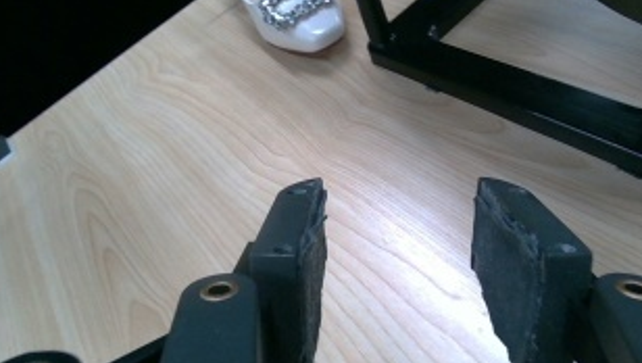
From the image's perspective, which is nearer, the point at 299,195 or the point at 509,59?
the point at 299,195

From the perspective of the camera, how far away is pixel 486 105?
260 millimetres

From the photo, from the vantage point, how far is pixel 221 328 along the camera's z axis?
62 mm

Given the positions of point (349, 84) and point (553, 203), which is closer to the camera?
point (553, 203)

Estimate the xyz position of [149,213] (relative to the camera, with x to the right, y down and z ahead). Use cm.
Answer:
(-12.0, 2.3, 33.1)

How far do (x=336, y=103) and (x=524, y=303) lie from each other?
260mm

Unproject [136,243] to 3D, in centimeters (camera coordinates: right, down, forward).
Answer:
(-12.3, 4.2, 31.7)

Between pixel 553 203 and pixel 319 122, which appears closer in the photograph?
pixel 553 203

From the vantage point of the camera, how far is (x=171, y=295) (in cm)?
27.5

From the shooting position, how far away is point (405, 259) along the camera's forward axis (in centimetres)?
22.6

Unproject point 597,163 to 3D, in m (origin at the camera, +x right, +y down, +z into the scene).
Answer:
(0.138, -0.009, 0.213)

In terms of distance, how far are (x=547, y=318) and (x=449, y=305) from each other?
5.36 inches

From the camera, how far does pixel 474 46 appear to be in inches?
11.90

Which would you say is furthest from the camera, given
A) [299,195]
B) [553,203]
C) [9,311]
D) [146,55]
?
[146,55]

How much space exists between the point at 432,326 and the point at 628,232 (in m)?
0.096

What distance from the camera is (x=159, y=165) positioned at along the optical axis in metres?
0.364

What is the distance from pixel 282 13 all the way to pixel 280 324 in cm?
31.6

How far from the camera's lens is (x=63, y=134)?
0.461 m

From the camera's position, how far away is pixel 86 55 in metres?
0.714

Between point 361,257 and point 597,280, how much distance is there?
17.3cm

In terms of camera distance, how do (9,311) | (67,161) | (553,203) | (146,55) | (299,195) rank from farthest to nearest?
(146,55) > (67,161) > (9,311) > (553,203) > (299,195)

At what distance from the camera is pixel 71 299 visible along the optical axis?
30.9 centimetres

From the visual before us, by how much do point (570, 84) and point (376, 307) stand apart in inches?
6.21
